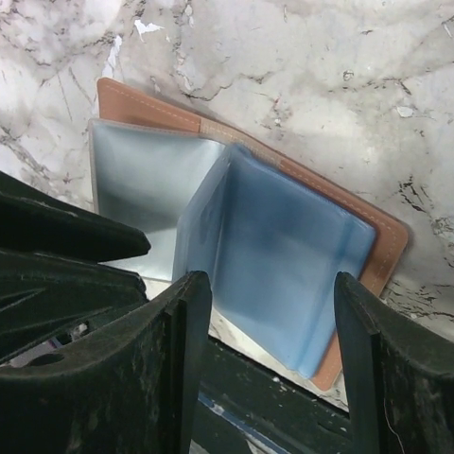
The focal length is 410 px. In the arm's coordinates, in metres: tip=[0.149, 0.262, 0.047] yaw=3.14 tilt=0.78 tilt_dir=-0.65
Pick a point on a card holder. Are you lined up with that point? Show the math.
Card holder: pixel (234, 222)
Going straight down, the gripper lands at: (317, 250)
Offset right in the image ~ -0.045 m
Offset up in the image ~ 0.002 m
Image right, in the arm's axes = (cos(yaw), sin(yaw)) = (cos(3.14), sin(3.14)) = (-1.000, 0.002)
Image up, in the arm's axes = (-sin(yaw), cos(yaw)) = (-0.002, -1.000)
Move = offset right * image right + offset up * image up = -0.045 * (-1.000, 0.002) + 0.002 * (-0.002, -1.000) = (0.045, -0.002) m
Target = tip + move = (0.149, 0.262) + (0.045, -0.002) = (0.194, 0.260) m
Distance to move = sqrt(0.045**2 + (-0.002)**2) = 0.045 m
Lined up (within 0.02 m)? 0.045 >= 0.02, so no
